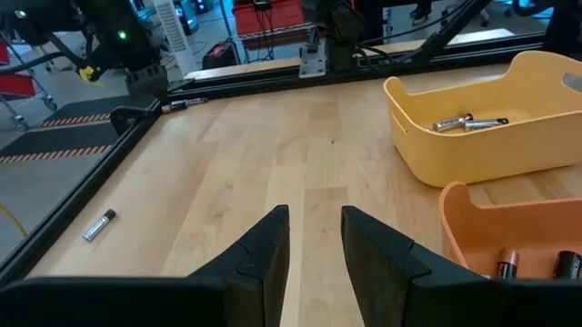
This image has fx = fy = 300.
- As seen in the picture, which way should the gripper move horizontally to close the gap between itself and the small dark battery located at (566, 269)? Return JSON.
- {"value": "right"}
- Gripper stays still; the orange tray located at (534, 227) moves. Left or right in the image to align? Return JSON.
- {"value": "left"}
- Does the gripper undershoot the orange tray located at (534, 227) with its fingertips when it advances 20 centimetres in its pointing direction? Return JSON.
- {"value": false}
- With a forward move of 4 centimetres, do the fingertips end up short of where they'd be level with the small dark battery located at (566, 269)? Return JSON.
- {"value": true}
